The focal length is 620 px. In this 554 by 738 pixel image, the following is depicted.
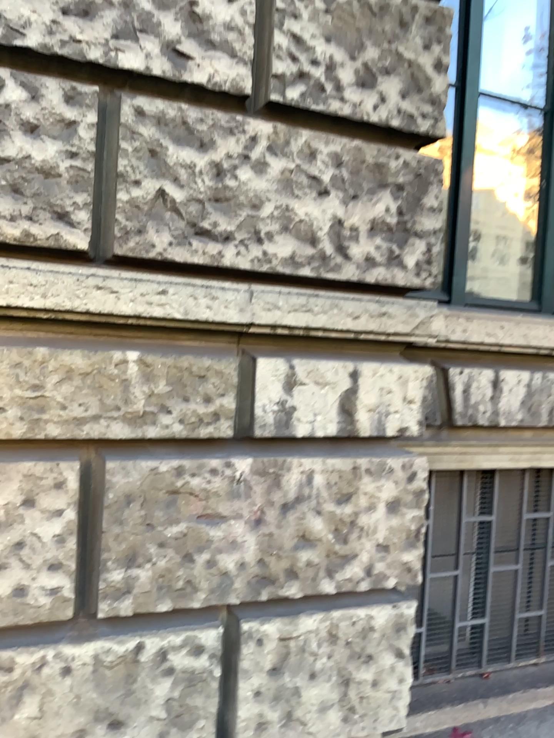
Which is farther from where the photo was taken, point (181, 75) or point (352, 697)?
point (352, 697)

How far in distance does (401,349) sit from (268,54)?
44.3 inches

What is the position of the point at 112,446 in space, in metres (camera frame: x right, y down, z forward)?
(-0.46, 0.24, 1.74)

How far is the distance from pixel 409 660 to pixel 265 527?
1.13 meters

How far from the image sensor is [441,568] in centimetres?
282

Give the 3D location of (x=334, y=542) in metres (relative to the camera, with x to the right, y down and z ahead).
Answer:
(0.19, 0.59, 2.01)

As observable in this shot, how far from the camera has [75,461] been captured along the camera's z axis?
169 cm

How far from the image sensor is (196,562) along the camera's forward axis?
183 cm

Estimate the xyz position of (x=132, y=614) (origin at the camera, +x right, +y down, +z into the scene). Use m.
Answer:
(-0.41, 0.73, 1.77)

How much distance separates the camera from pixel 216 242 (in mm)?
1822

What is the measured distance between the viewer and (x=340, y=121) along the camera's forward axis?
1976 mm

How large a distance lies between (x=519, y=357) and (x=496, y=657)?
4.74 ft

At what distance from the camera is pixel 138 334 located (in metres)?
1.79

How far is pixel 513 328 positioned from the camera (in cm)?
256

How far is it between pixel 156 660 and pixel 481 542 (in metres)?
1.71

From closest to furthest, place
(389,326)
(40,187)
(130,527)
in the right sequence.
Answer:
(40,187), (130,527), (389,326)

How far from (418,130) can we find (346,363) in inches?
32.3

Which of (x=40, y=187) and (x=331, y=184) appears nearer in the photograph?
(x=40, y=187)

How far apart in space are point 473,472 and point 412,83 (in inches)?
66.8

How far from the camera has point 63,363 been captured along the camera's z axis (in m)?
1.65

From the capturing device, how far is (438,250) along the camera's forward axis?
6.96ft

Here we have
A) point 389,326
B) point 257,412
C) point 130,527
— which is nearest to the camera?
point 130,527

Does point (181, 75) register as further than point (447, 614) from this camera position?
No
